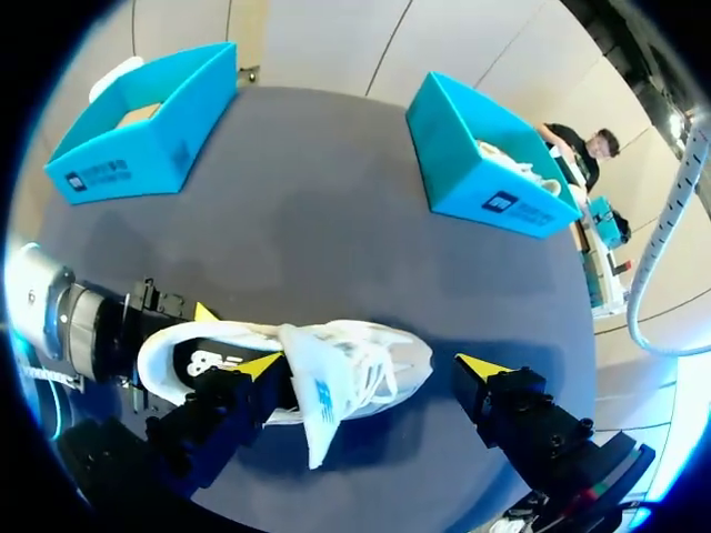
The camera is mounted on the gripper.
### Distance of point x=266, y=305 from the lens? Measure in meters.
0.251 meters

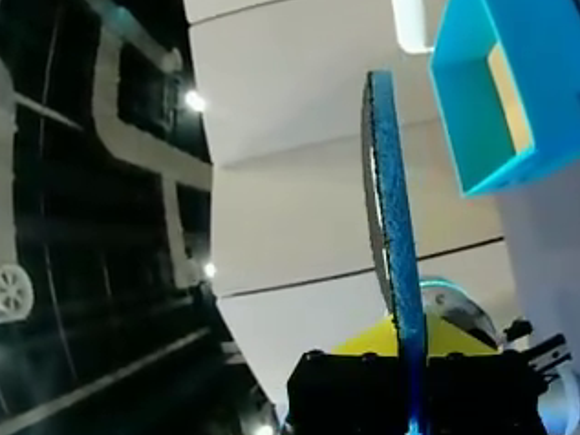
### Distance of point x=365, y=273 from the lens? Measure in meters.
1.660 meters

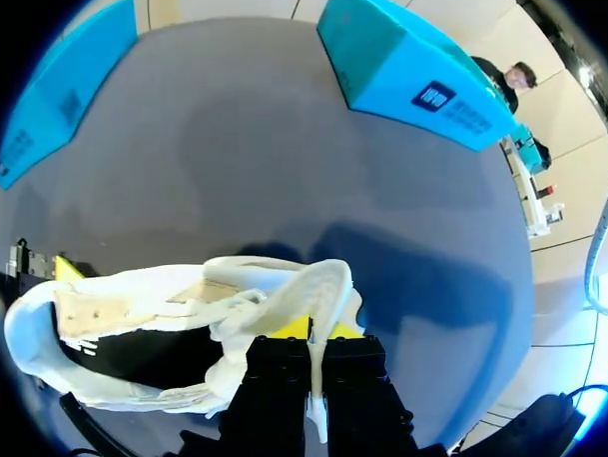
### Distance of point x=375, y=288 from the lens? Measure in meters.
0.192 meters

